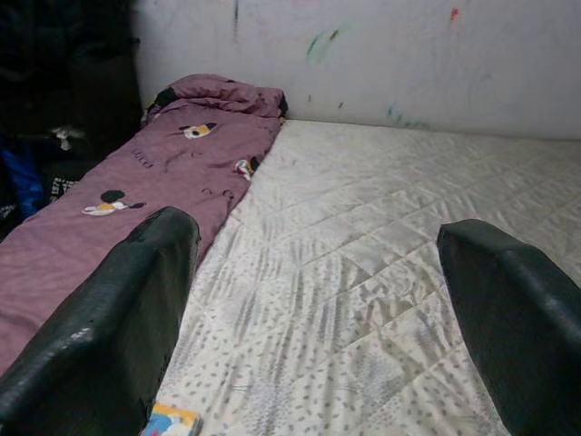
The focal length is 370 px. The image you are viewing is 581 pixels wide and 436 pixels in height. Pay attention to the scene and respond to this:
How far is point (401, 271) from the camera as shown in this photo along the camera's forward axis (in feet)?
2.336

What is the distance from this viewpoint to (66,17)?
3.197 ft

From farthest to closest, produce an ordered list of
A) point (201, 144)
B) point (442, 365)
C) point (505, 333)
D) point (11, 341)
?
point (201, 144)
point (442, 365)
point (11, 341)
point (505, 333)

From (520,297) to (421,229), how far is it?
0.803 meters

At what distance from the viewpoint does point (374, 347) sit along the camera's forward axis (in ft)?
1.844

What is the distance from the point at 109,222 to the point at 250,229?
0.298 m

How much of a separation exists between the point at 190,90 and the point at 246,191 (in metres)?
0.629

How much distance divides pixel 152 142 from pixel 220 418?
86.8 centimetres

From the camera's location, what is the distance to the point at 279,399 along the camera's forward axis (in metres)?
0.488

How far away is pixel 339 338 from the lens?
1.879 ft

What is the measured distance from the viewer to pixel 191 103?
53.63 inches

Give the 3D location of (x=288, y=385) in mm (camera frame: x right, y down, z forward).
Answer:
(-6, 235, 504)

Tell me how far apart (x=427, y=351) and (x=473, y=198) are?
54.5 centimetres

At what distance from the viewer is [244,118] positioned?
4.253ft

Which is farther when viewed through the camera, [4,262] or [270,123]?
[270,123]

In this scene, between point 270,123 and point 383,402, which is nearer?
point 383,402

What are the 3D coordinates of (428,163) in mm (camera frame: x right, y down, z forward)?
(420, -157, 1141)

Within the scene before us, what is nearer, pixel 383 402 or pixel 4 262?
pixel 383 402

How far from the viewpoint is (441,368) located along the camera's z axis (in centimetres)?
53.5

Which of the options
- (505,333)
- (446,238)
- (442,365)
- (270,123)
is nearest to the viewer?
(505,333)

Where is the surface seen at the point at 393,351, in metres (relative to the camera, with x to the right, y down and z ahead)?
(0.151, 0.207, 0.555)

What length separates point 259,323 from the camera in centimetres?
59.1

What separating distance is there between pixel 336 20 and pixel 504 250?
4.482 feet
